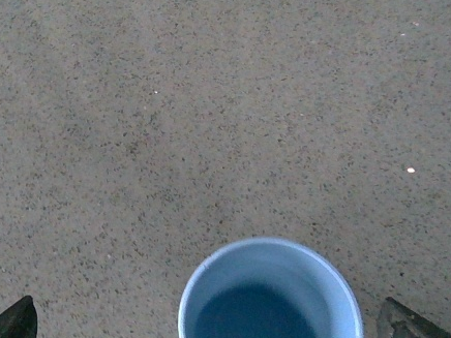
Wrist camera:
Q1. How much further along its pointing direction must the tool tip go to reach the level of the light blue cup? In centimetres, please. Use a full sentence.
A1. Depth-wise, along the approach, the light blue cup lies in front of the fingers by 12.2 centimeters.

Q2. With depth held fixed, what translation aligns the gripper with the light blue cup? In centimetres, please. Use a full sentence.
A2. The end effector points straight at the light blue cup after shifting 6.2 centimeters right and 12.4 centimeters down.

